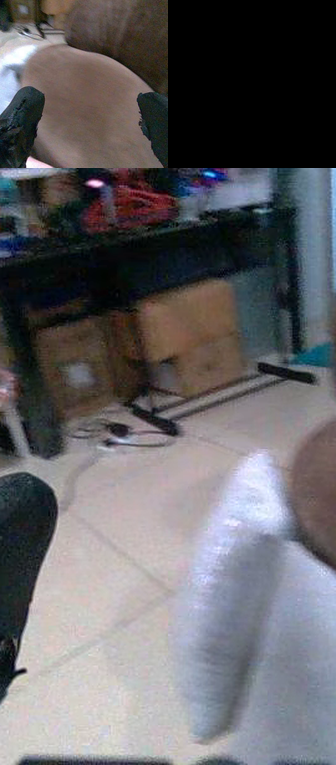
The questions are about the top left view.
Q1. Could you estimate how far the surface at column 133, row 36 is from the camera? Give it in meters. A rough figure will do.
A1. 0.66 meters

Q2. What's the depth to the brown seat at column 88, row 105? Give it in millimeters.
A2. 423 millimeters

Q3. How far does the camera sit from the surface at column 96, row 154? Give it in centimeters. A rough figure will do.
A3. 33 centimeters

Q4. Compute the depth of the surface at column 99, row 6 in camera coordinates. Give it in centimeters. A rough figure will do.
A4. 68 centimeters

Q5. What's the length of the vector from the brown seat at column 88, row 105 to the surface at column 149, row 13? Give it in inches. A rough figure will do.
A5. 20 inches

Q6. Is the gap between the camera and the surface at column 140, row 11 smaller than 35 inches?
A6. yes

